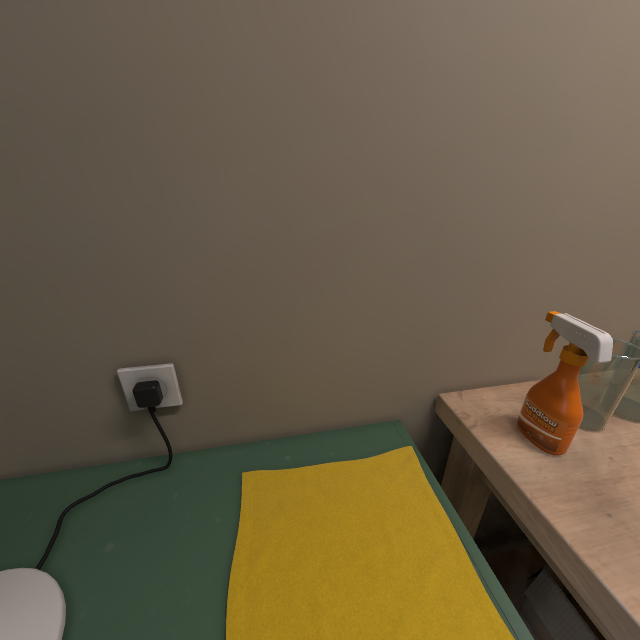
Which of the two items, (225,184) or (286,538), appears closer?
(225,184)

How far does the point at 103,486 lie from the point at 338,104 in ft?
2.28

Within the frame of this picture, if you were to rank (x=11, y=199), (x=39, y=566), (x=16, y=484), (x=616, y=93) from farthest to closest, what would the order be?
1. (x=16, y=484)
2. (x=616, y=93)
3. (x=39, y=566)
4. (x=11, y=199)

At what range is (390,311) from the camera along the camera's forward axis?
0.53 m

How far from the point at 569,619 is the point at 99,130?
3.989 ft

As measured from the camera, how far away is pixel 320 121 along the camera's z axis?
0.39 metres

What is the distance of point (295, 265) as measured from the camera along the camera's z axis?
0.46 meters

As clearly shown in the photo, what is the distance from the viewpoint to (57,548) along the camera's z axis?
1.371 feet

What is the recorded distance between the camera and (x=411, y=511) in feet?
1.52

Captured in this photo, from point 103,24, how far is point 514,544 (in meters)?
1.58

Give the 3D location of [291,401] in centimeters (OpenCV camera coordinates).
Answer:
(-5.6, 15.9, 57.2)

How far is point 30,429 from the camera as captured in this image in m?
0.49

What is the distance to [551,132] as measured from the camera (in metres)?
0.46

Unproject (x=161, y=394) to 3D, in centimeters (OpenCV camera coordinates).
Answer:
(-26.3, 12.4, 48.8)

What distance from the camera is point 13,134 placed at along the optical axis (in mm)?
337

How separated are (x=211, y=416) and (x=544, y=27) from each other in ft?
2.56

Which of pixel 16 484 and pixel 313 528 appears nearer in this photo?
pixel 313 528

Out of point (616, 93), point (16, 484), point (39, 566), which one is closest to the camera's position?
point (39, 566)

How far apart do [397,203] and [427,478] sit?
18.48 inches

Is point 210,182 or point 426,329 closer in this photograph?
point 210,182

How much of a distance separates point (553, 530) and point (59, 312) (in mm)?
745

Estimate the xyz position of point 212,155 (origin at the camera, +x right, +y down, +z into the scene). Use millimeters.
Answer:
(-140, -214, 382)

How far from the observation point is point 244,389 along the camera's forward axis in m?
0.54
